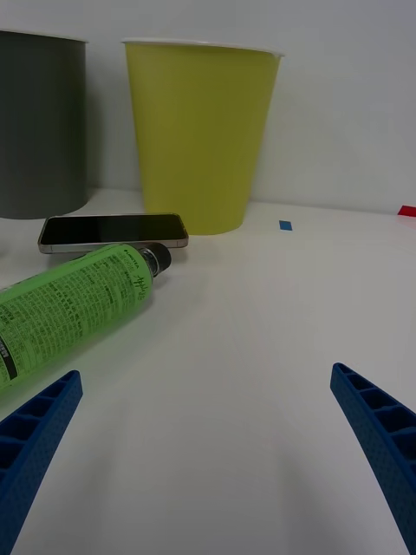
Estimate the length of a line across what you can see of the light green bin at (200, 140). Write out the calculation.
Actual size: about 17.0 cm
Edge pixels: (135, 133), (260, 146)
Apparent size = sqrt((260 - 135)^2 + (146 - 133)^2) = 126 px
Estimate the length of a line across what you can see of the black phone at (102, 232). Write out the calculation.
Actual size: about 16.1 cm
Edge pixels: (39, 236), (185, 229)
Apparent size = sqrt((185 - 39)^2 + (236 - 229)^2) = 146 px
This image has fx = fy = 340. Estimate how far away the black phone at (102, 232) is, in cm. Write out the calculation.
Distance = focal length * actual size / apparent size = 340 * 16.1 / 146 = 37.5 cm
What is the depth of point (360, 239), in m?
0.52
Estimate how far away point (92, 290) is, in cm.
26.3
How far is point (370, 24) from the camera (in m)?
0.48
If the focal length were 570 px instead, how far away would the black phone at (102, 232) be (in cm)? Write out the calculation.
Distance = focal length * actual size / apparent size = 570 * 16.1 / 146 = 62.9 cm
